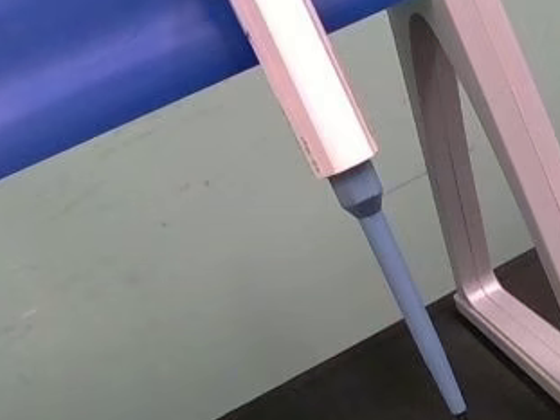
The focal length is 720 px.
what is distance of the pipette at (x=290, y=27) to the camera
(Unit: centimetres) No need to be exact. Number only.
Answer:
23
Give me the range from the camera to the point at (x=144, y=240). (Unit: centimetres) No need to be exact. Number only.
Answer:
67
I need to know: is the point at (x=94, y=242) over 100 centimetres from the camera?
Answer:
no
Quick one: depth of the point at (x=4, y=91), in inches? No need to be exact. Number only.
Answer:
10
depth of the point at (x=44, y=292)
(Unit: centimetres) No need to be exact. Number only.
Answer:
66
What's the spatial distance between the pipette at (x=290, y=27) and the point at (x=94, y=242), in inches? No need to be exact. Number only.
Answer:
19
